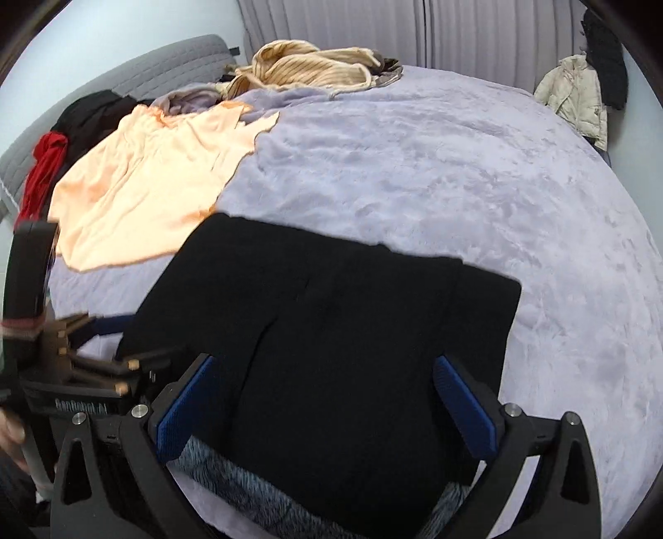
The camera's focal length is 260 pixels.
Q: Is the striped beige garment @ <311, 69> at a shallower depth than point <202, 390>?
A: no
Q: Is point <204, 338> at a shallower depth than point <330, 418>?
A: no
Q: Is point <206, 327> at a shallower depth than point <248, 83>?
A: yes
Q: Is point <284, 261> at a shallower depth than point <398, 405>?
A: no
